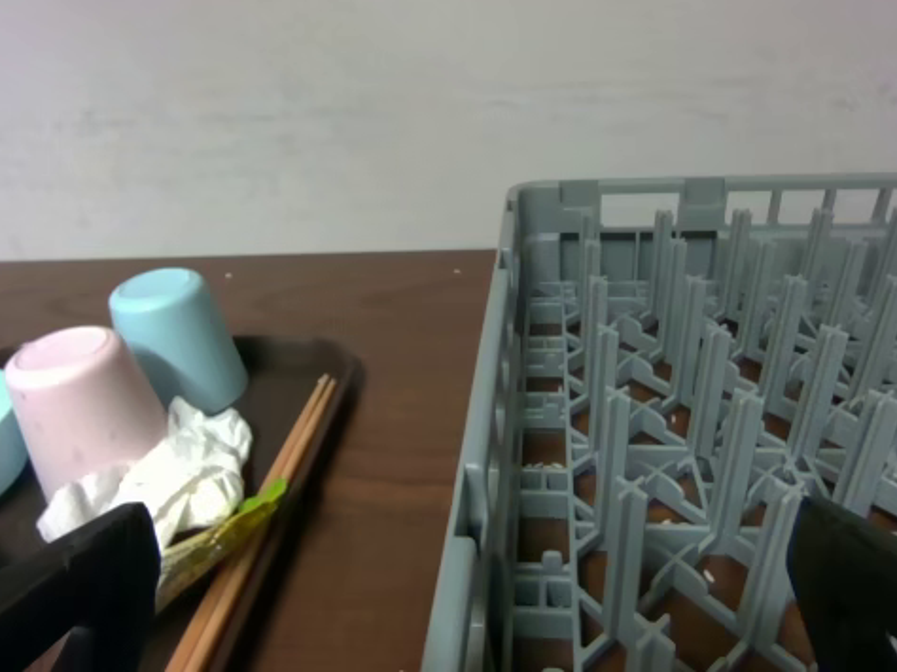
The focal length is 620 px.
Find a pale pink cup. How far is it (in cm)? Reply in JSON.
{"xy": [86, 404], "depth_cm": 30.7}
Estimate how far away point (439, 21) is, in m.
0.52
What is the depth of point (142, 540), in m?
0.08
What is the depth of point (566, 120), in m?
0.55
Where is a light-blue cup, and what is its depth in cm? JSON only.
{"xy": [169, 322], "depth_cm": 36.9}
